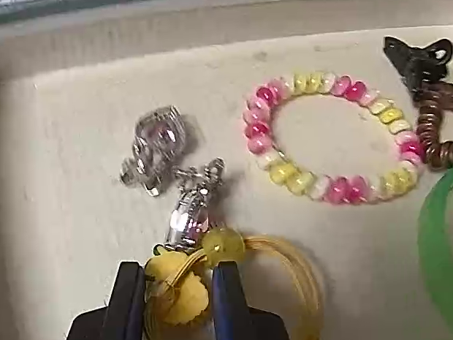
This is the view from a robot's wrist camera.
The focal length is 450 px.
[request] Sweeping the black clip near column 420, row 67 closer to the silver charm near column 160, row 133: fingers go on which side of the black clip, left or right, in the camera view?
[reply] Right.
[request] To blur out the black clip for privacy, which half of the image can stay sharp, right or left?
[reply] Left.
